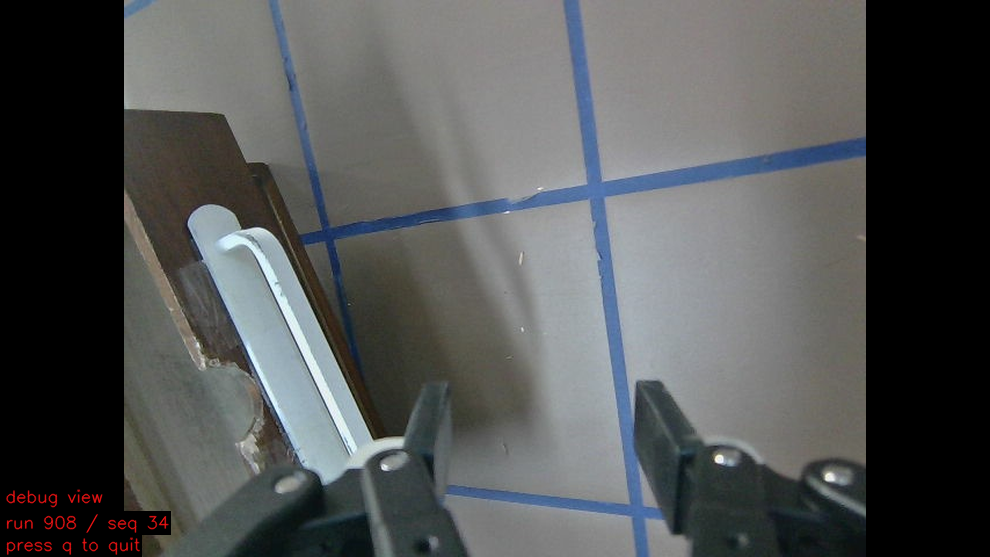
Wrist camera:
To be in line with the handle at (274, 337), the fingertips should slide 13.7 cm to the left.
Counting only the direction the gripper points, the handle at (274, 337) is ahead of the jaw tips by 12.7 cm.
